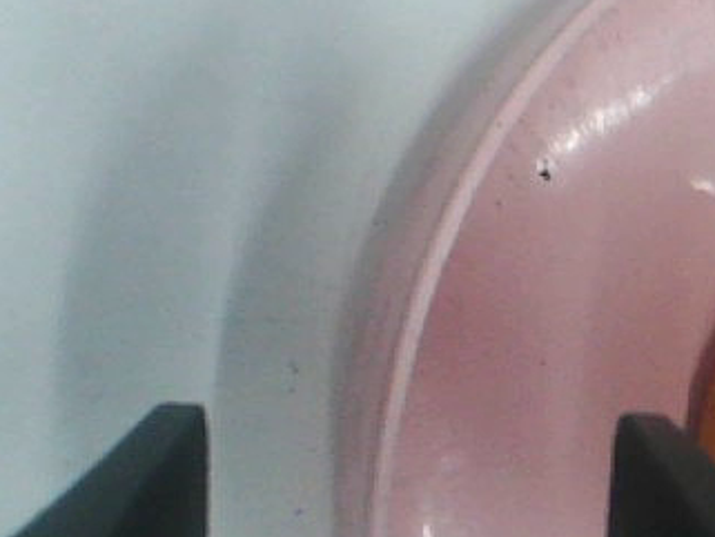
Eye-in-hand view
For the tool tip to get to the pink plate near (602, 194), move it 33 mm to the right, 3 mm up and 82 mm forward.
